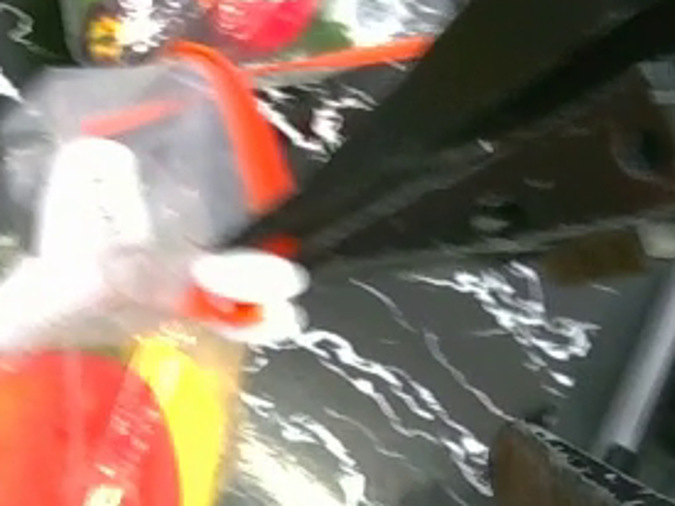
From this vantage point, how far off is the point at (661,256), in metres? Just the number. 0.19
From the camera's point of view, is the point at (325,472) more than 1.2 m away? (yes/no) No
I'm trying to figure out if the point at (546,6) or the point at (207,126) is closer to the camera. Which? point at (546,6)
